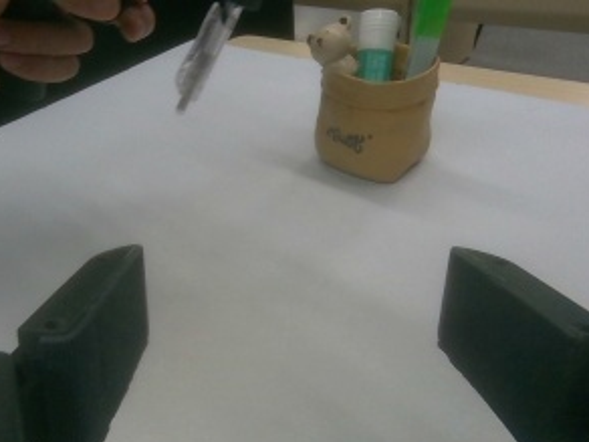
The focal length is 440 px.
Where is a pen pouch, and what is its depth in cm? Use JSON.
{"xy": [374, 136], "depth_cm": 29.6}
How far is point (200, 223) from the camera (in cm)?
31.6
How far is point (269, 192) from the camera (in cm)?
33.3
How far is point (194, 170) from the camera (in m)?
0.37
